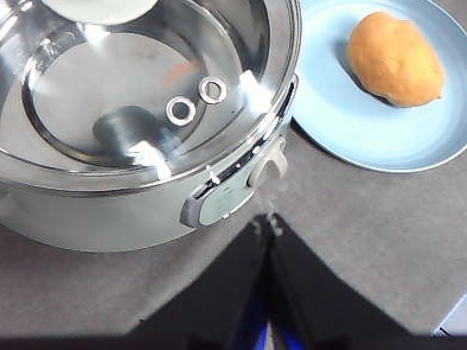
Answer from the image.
(1) In this wrist-camera shot, is the lid to the right or the left of the smooth orange-brown potato?
Solution: left
(2) Would the smooth orange-brown potato turn out too wide for fingers spreading to 2 inches? Answer yes or no.
Solution: yes
